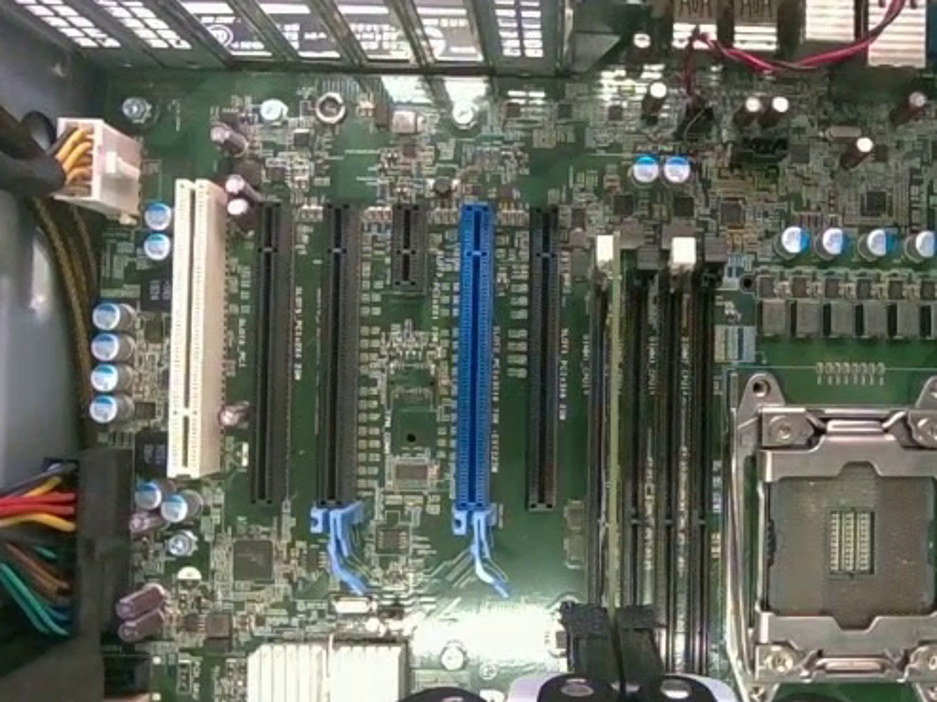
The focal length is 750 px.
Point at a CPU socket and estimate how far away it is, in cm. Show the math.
Location: (850, 553)
Edge pixels: (855, 407), (858, 681)
Size in pixels = √((858 − 855)² + (681 − 407)²) = 274 px
Actual size ≈ 8.3 cm
Depth = focal length × actual size / size in pixels = 750 × 8.3 / 274 = 22.7 cm
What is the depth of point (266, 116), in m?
0.228
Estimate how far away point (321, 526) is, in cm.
21.1
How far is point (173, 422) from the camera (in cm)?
21.2
